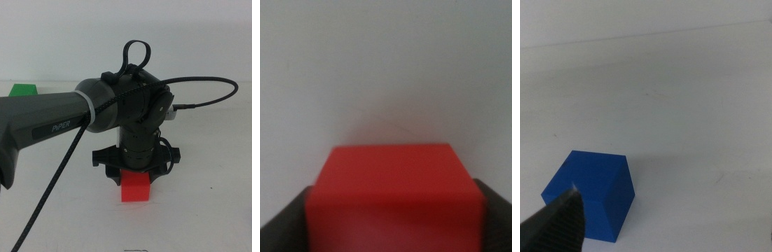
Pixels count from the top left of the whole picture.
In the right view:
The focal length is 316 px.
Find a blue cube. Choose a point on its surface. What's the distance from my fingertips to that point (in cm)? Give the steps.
Where the fingertips would meet: pixel (677, 212), depth ≈ 11.9 cm
Blue cube: pixel (590, 192), depth ≈ 22.7 cm
Ahead = object depth - fingertip depth = 22.7 - 11.9 = 10.8 cm
Right of the fingertips ≈ -5.6 cm
Down from the fingertips ≈ 1.5 cm
Straight-line distance = √(ahead² + right² + down²) = √(10.8² + (-5.6)² + 1.5²) = 12.3 cm
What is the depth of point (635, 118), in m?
0.382
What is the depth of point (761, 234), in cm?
24.1
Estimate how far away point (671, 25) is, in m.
0.589
